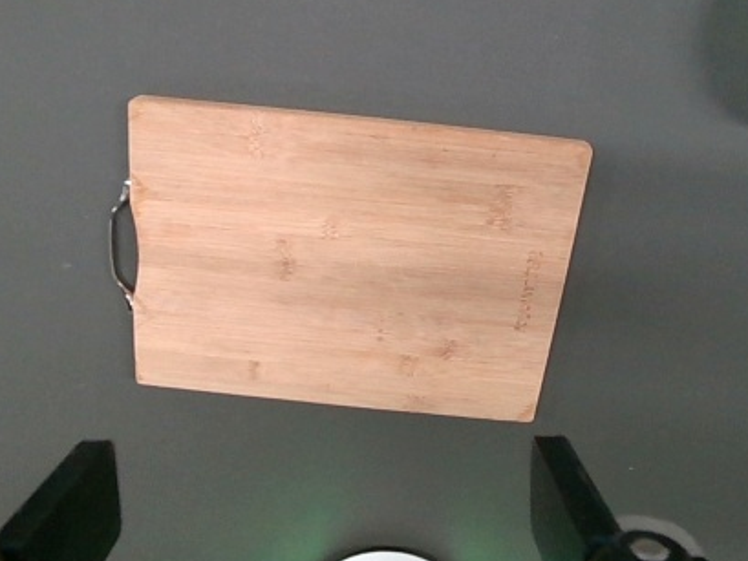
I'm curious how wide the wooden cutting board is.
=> About 32.3 cm, judging by the image.
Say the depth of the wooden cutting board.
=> It's roughly 53.8 cm from the lens.
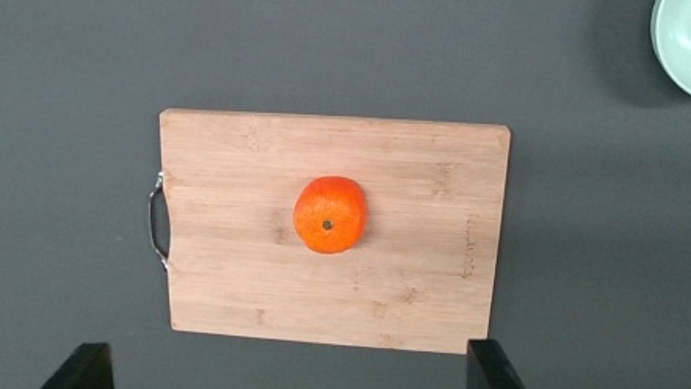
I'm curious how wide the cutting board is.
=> About 32.4 cm, judging by the image.
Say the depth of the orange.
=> It's roughly 53.2 cm from the lens.
